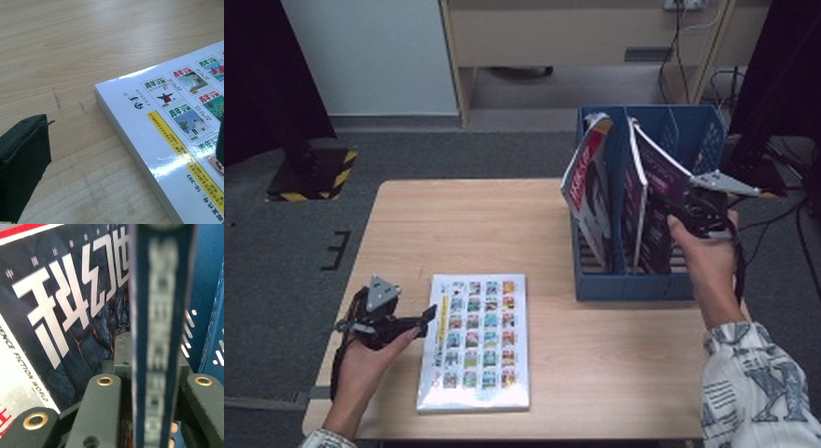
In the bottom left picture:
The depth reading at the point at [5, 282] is 6.8 cm.
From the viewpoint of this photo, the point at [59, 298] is 9.4 cm away.
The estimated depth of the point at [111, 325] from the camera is 15.1 cm.
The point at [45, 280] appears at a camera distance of 8.5 cm.
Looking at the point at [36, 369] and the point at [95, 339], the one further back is the point at [95, 339].
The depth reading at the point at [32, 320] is 8.0 cm.
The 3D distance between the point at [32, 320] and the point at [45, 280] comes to 1.8 cm.
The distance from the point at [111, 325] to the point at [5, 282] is 9.0 cm.
